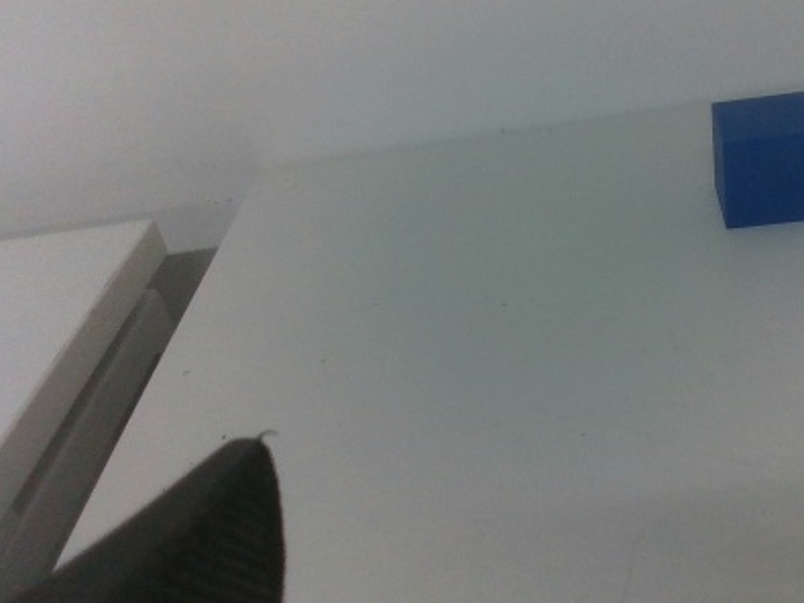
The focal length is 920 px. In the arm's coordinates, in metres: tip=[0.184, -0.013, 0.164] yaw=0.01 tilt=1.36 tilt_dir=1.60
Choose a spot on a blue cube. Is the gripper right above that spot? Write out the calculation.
Blue cube: pixel (768, 129)
Where the gripper would land: below the picture
Error right in the picture ≈ 0.101 m
Error up in the picture ≈ 0.325 m
Picture right, in the arm's axes = (cos(yaw), sin(yaw)) = (cos(0.01), sin(0.01)) = (1.000, 0.010)
Picture up, in the arm's axes = (-sin(yaw), cos(yaw)) = (-0.010, 1.000)
Move = error right × picture right + error up × picture up = 0.101 × (1.000, 0.010) + 0.325 × (-0.010, 1.000) = (0.098, 0.326) m
Target = tip + move = (0.184, -0.013) + (0.098, 0.326) = (0.282, 0.313) m
Length of the move = √(0.098² + 0.326²) = 0.340 m
Lined up (within 0.02 m)? 0.340 ≥ 0.02, so no
